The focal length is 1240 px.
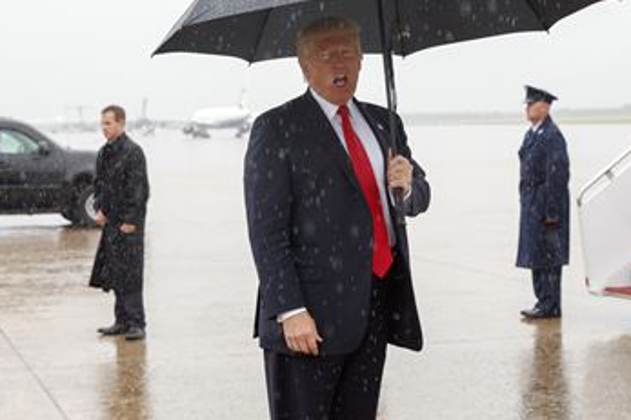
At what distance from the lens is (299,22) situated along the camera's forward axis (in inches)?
176

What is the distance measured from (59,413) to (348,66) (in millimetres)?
3647

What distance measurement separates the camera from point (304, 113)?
154 inches

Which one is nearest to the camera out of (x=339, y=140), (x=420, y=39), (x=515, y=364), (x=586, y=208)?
(x=339, y=140)

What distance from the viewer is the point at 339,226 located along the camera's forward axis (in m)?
3.84

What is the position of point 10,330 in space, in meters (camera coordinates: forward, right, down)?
(9.64, -2.40, 0.94)

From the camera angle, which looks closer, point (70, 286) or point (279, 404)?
point (279, 404)

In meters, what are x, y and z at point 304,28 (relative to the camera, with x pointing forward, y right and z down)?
(3.94, -0.04, -0.57)

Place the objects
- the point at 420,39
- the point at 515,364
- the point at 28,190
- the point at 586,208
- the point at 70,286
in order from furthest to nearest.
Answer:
1. the point at 28,190
2. the point at 70,286
3. the point at 586,208
4. the point at 515,364
5. the point at 420,39

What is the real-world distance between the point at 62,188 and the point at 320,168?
15.5 m

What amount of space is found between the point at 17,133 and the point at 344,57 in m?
15.9

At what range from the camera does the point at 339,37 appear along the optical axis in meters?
3.89

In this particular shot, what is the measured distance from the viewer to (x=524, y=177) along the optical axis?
10186 millimetres

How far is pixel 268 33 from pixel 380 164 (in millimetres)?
768

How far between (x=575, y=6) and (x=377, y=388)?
1597 mm

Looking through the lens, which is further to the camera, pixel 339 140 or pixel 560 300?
pixel 560 300

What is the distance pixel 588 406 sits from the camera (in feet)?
22.6

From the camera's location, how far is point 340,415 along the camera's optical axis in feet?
13.2

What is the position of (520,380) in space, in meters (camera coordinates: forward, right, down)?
(7.57, 1.25, 1.04)

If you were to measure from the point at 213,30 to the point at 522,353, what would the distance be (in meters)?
4.78

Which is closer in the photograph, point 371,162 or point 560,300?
point 371,162

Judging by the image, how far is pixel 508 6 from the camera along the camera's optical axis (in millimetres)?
4579

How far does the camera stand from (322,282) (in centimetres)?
385
